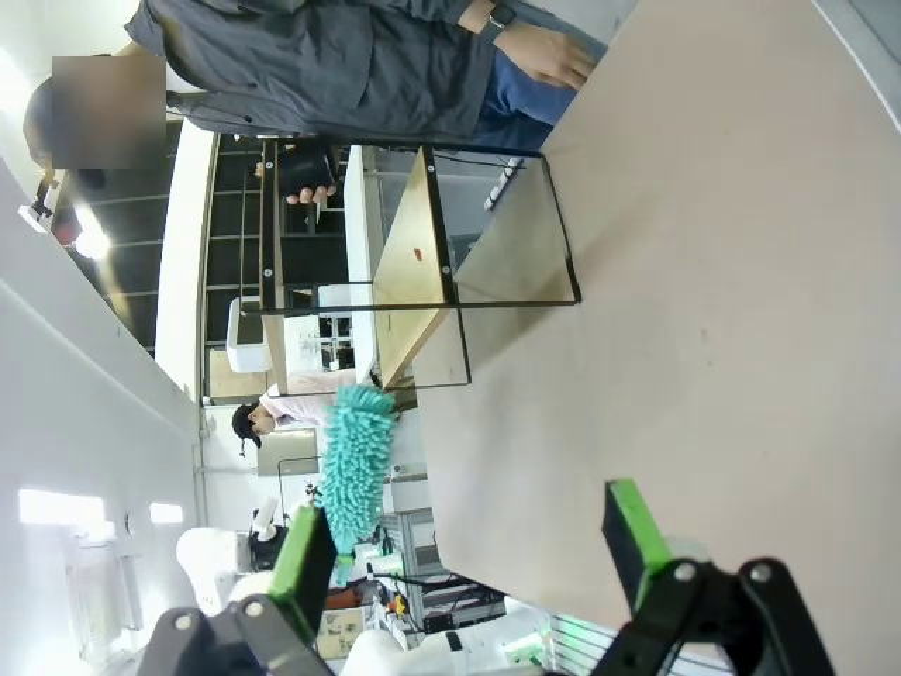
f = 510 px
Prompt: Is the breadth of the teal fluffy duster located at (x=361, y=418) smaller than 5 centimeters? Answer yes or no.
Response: no

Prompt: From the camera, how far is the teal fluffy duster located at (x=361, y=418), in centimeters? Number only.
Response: 69.2

